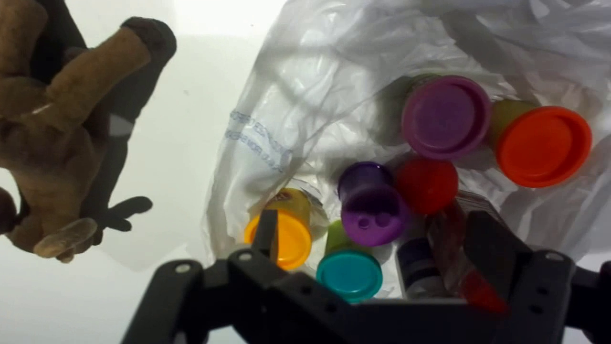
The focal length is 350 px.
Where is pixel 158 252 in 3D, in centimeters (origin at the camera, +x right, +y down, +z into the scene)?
(-14.9, 7.8, 35.2)

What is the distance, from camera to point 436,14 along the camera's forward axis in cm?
20.5

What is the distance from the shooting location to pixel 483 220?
145 mm

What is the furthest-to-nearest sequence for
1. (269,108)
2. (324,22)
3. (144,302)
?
(269,108) → (324,22) → (144,302)

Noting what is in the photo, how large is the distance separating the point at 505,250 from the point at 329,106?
134 mm

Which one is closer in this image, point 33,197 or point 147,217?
point 33,197

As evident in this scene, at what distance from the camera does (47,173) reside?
0.775ft

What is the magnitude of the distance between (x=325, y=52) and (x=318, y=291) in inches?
6.07

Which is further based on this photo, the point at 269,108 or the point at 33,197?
the point at 33,197

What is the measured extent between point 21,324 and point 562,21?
1.995 ft

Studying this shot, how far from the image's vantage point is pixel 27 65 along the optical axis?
0.219m

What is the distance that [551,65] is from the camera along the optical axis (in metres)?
0.207

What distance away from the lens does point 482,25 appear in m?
0.207

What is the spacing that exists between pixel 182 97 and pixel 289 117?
10.6 cm

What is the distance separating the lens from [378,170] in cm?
27.0

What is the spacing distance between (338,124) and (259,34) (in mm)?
85

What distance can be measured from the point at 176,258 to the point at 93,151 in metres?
0.143

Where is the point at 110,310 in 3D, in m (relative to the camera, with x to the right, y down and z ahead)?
(-0.225, 0.156, 0.402)

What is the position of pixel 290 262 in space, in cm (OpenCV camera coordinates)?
(-1.2, 6.6, 26.4)

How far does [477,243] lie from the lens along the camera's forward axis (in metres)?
0.149

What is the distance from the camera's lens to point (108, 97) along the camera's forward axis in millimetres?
271

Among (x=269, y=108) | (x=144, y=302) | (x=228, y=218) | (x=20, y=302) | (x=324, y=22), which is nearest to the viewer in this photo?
(x=144, y=302)

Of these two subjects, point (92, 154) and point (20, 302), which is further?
point (20, 302)
